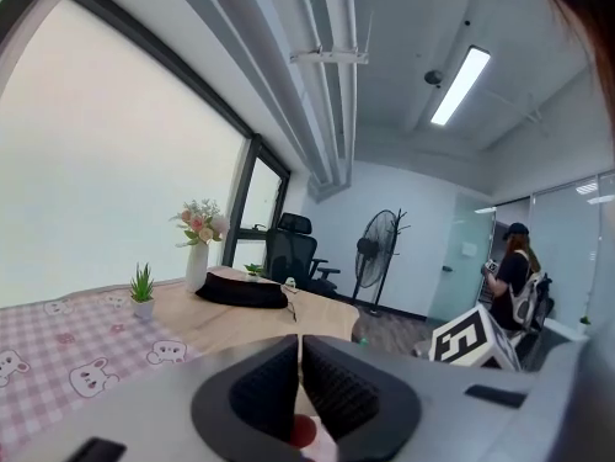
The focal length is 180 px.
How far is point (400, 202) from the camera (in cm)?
288.1
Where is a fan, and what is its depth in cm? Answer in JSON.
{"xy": [378, 243], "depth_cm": 174.2}
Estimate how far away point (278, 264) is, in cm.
171.0
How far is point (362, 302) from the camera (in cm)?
301.1
